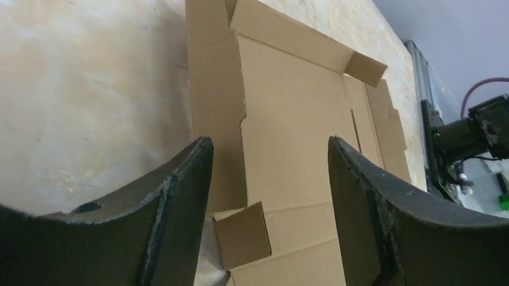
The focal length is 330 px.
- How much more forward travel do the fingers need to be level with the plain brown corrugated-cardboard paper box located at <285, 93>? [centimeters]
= 10.5
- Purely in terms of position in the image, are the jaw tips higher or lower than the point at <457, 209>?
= Higher.
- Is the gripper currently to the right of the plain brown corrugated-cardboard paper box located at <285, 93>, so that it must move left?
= Nope.
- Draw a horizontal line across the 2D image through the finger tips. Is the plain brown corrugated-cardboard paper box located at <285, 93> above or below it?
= Above.
